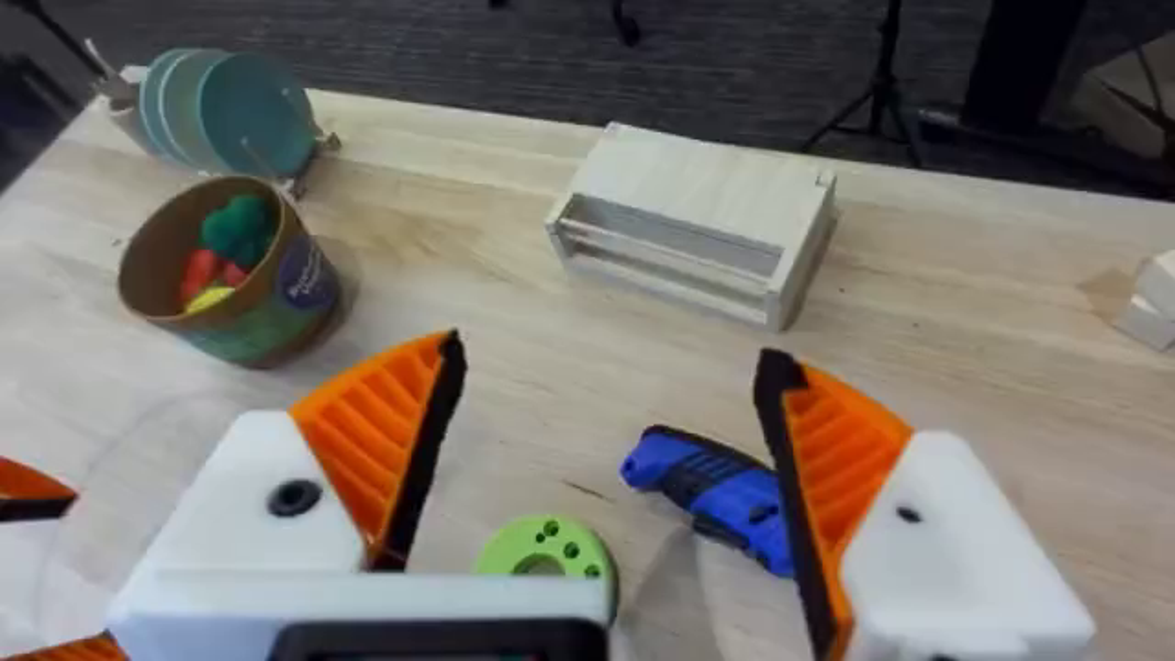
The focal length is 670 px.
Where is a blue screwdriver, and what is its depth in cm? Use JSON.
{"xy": [707, 494], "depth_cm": 38.8}
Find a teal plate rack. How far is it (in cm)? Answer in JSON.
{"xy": [219, 111], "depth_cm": 59.6}
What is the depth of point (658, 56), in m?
2.02
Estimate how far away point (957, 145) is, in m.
1.54
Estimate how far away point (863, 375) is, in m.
0.44
